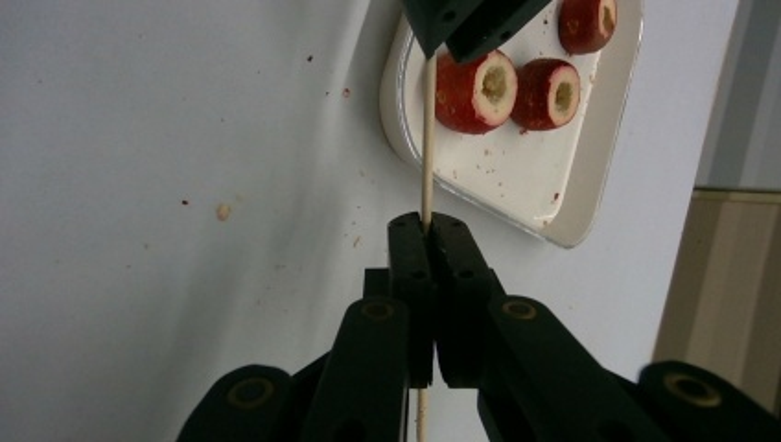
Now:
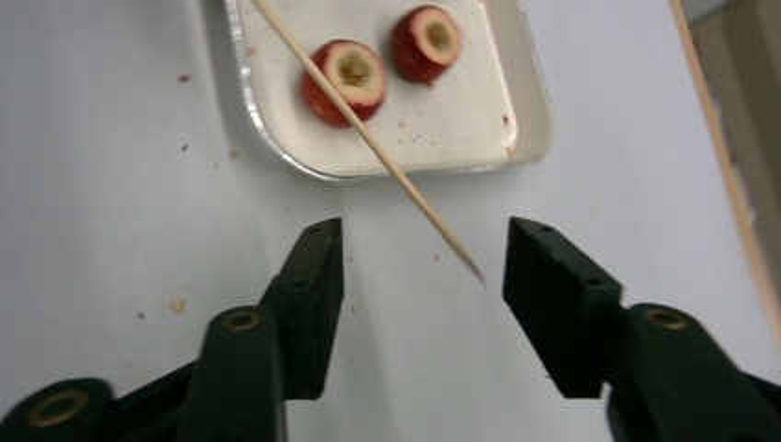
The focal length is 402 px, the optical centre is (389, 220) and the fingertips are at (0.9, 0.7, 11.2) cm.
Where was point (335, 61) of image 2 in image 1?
[487, 66]
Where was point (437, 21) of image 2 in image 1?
[570, 84]
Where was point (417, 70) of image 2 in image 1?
[529, 114]
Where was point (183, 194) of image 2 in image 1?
[285, 102]
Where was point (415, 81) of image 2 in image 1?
[518, 122]
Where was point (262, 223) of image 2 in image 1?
[335, 174]
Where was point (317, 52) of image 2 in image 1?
[487, 51]
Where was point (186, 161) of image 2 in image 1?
[305, 72]
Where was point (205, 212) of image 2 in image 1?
[294, 132]
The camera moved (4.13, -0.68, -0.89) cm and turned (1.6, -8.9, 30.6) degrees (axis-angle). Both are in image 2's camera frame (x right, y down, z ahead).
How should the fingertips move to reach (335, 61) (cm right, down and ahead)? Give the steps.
Same point in image 1: (487, 66)
Lens distortion: small
Without the rotation = (487, 66) rotated by (-1.6, 8.9, -30.6) degrees = (458, 28)
Parallax in x = 458 - 335 = 123 px
Pixels from centre = 458 - 389 = 69 px
Depth = (focal length × move right - pixels from centre × move ahead) / parallax = (402 × 4.13 - 69 × (-0.89)) / 123 = (1660.26 - (-61.41)) / 123 = 1721.67 / 123 = 14.0 cm
Right of the camera = (x - centre x) × depth / focal length = (335 - 389) × 14.0 / 402 = -1.9 cm
Down from the camera = (y - centre y) × depth / focal length = (61 - 220) × 14.0 / 402 = -5.5 cm
From the fingertips = (right, down, depth) - fingertips = (-1.9, -5.5, 14.0) - (0.9, 0.7, 11.2) = (-2.8, -6.2, 2.8) cm
Between the fingers? no
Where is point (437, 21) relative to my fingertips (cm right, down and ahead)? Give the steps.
Same point in image 1: (570, 84)
Lens distortion: small
Without the rotation = (570, 84) rotated by (-1.6, 8.9, -30.6) degrees = (544, -7)
Parallax in x = 544 - 437 = 107 px
Pixels from centre = 544 - 389 = 155 px
Depth = (focal length × move right - pixels from centre × move ahead) / parallax = (402 × 4.13 - 155 × (-0.89)) / 107 = (1660.26 - (-137.95)) / 107 = 1798.21 / 107 = 16.8 cm
Right of the camera = (x - centre x) × depth / focal length = (437 - 389) × 16.8 / 402 = 2.0 cm
Down from the camera = (y - centre y) × depth / focal length = (21 - 220) × 16.8 / 402 = -8.3 cm
From the fingertips = (right, down, depth) - fingertips = (2.0, -8.3, 16.8) - (0.9, 0.7, 11.2) = (1.1, -9.0, 5.6) cm
Between the fingers? no
